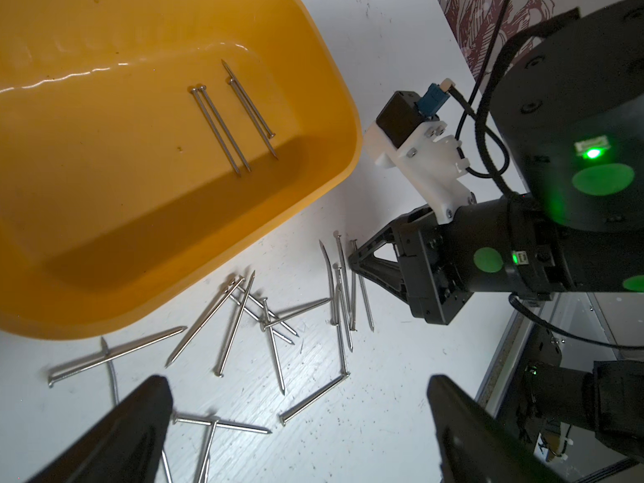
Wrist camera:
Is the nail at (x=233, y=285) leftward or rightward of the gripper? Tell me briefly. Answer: To reach the nail at (x=233, y=285), the hand has to go left.
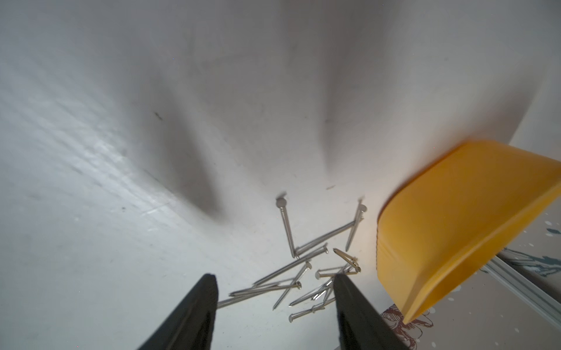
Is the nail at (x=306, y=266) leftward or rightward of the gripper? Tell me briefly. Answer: To reach the nail at (x=306, y=266), the hand has to go right.
